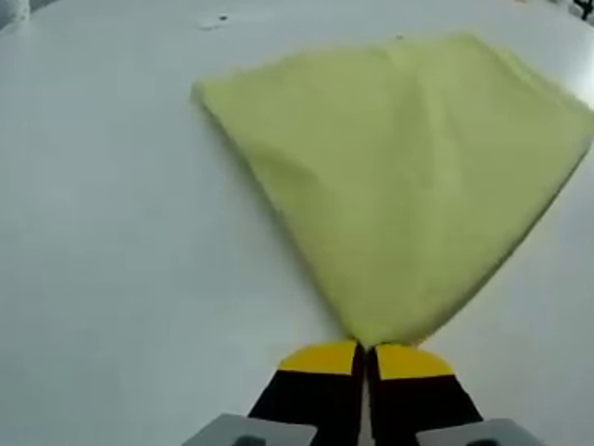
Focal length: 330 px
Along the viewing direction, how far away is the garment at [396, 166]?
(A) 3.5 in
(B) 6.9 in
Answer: B
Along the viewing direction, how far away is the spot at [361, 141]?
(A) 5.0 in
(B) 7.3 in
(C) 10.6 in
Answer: B
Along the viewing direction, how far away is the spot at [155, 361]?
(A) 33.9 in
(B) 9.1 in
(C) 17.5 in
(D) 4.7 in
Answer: D
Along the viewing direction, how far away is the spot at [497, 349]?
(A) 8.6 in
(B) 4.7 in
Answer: B
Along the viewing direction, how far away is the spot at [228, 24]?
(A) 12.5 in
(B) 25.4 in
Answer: A
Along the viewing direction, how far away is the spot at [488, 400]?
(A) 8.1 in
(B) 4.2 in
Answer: B
